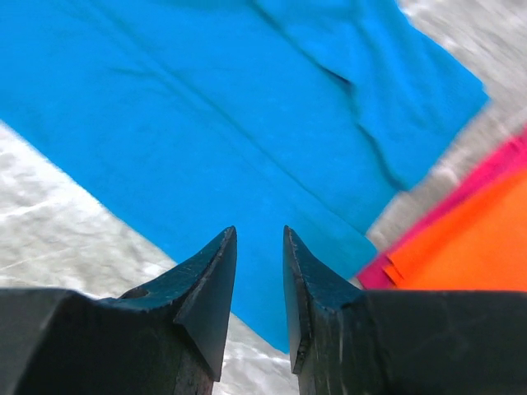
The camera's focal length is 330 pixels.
### What is the lateral distance, with direction, from the gripper tips to the magenta-pink cloth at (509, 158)?
That's 17.9 cm to the right.

### How far forward must the end effector still travel before its fingertips draw level with the magenta-pink cloth?
9.1 cm in the pointing direction.

